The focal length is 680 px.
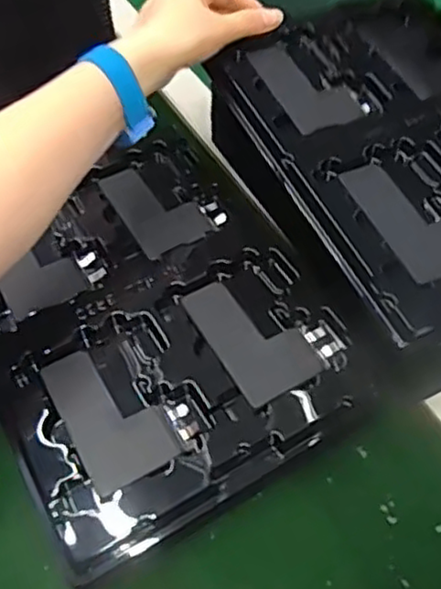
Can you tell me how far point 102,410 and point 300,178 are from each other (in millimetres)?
192

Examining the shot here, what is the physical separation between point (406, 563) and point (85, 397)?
0.679 feet

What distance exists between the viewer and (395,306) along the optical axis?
38.5 cm

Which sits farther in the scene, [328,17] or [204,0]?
[328,17]

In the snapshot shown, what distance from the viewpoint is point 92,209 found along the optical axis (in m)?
0.52

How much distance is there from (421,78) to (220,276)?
0.22 meters

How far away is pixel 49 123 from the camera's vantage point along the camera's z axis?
0.41 metres

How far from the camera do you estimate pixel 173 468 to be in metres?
0.39

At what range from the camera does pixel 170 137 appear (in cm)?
54.8

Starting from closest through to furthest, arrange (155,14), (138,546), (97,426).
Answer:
1. (138,546)
2. (97,426)
3. (155,14)

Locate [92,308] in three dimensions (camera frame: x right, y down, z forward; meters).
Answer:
(-0.084, 0.008, 0.452)

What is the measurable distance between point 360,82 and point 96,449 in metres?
0.32

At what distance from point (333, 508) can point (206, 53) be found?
1.022ft

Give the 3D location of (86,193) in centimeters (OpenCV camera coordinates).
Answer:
(-10.6, -8.1, 53.9)

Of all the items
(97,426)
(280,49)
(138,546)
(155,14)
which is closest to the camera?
(138,546)

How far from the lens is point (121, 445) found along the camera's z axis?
0.40 m

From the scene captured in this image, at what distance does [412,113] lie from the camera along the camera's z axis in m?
0.48

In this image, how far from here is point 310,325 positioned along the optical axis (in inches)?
17.47

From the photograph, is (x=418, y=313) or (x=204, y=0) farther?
(x=204, y=0)

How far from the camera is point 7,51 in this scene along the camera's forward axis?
58.5cm

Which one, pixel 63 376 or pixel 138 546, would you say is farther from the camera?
pixel 63 376

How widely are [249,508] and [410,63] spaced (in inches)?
13.72

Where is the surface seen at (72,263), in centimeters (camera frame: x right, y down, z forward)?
(-10.6, -2.4, 49.1)
